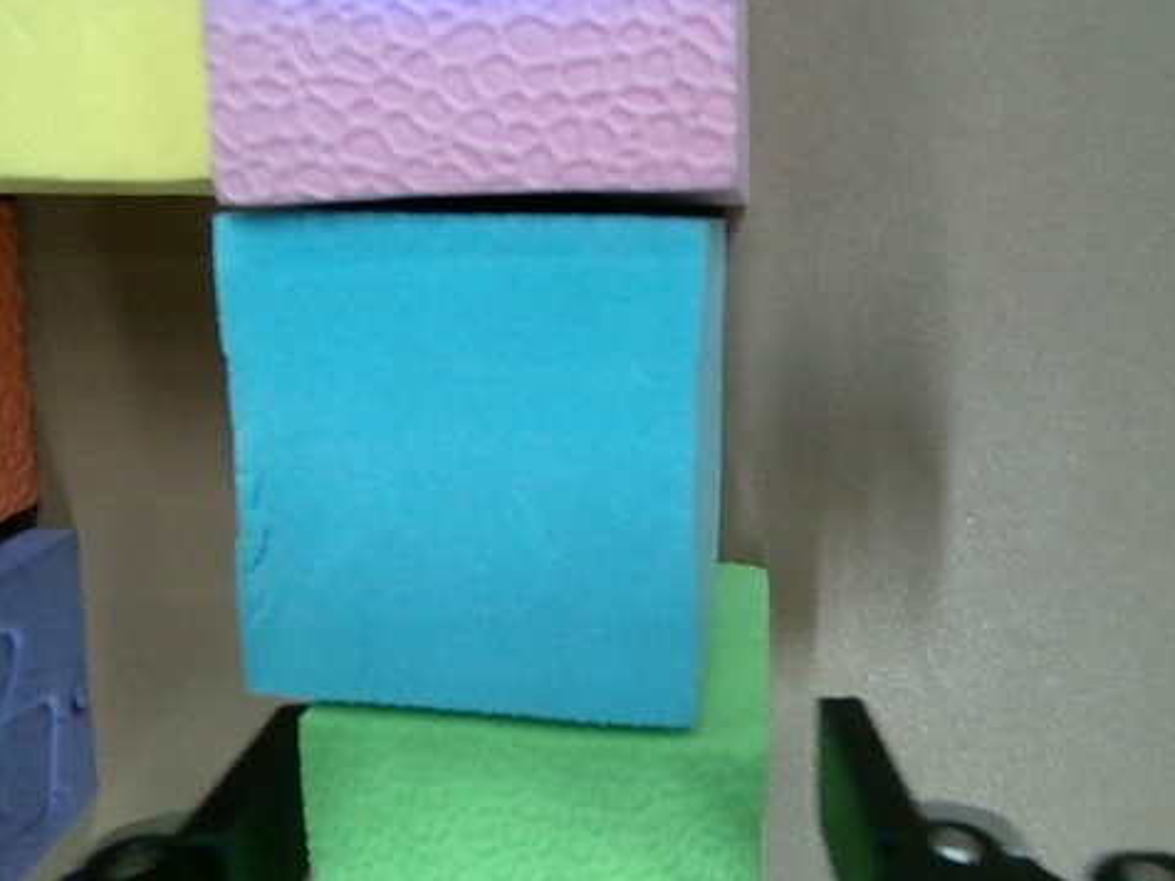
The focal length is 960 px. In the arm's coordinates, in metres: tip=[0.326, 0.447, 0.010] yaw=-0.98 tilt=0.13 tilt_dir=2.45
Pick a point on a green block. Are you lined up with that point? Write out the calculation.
Green block: pixel (473, 840)
Spot straight below the gripper: (573, 723)
Gap right in the image ≈ -0.005 m
Gap up in the image ≈ 0.007 m (measured parallel to the ground, though from here the point appears below the landing spot)
Image right, in the arm's axes = (cos(yaw), sin(yaw)) = (cos(-0.98), sin(-0.98)) = (0.557, -0.830)
Image up, in the arm's axes = (-sin(yaw), cos(yaw)) = (0.830, 0.557)
Move = gap right · image right + gap up · image up = -0.005 · (0.557, -0.830) + 0.007 · (0.830, 0.557) = (0.003, 0.008) m
Target = tip + move = (0.326, 0.447) + (0.003, 0.008) = (0.329, 0.455) m
Distance to move = √(0.003² + 0.008²) = 0.009 m
Lined up (within 0.02 m)? 0.009 < 0.02, so yes
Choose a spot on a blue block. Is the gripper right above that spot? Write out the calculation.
Blue block: pixel (473, 397)
Spot straight below the gripper: (573, 723)
Gap right in the image ≈ -0.002 m
Gap up in the image ≈ 0.065 m
Image right, in the arm's axes = (cos(yaw), sin(yaw)) = (cos(-0.98), sin(-0.98)) = (0.557, -0.830)
Image up, in the arm's axes = (-sin(yaw), cos(yaw)) = (0.830, 0.557)
Move = gap right · image right + gap up · image up = -0.002 · (0.557, -0.830) + 0.065 · (0.830, 0.557) = (0.053, 0.038) m
Target = tip + move = (0.326, 0.447) + (0.053, 0.038) = (0.379, 0.485) m
Distance to move = √(0.053² + 0.038²) = 0.065 m
Lined up (within 0.02 m)? 0.065 ≥ 0.02, so no
